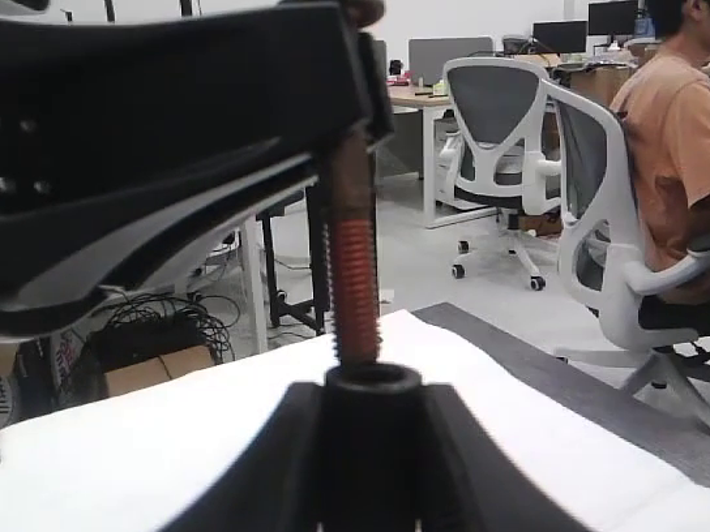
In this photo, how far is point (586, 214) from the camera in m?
1.605

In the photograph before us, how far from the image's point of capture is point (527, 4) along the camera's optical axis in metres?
5.769

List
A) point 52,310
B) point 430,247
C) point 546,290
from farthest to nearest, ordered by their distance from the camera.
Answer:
point 430,247 → point 546,290 → point 52,310

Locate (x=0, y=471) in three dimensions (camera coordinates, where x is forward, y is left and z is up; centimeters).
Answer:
(57.9, 31.0, -18.0)

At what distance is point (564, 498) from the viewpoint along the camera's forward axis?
1.657 ft

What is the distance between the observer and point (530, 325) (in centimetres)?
249.0

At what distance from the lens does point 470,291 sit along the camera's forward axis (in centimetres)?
285.0

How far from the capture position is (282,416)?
10.1 cm

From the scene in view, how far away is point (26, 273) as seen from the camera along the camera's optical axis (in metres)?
0.112

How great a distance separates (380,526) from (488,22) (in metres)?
6.032

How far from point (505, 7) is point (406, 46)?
110.9cm

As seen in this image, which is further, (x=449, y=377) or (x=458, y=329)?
(x=458, y=329)

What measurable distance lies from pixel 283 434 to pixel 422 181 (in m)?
4.740

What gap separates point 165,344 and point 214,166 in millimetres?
1992

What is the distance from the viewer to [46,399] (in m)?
1.876

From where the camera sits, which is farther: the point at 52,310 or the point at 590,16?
the point at 590,16

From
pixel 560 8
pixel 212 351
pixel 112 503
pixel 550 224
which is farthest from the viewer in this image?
pixel 560 8

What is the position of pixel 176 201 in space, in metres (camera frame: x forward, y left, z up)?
(0.113, 0.031, 0.011)

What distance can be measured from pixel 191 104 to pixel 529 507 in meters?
0.085

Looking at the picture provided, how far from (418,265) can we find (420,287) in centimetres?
29.4

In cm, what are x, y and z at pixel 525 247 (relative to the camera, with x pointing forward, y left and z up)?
(313.6, -84.0, 9.3)

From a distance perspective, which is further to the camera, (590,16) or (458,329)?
(590,16)

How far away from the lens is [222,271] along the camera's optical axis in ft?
10.057
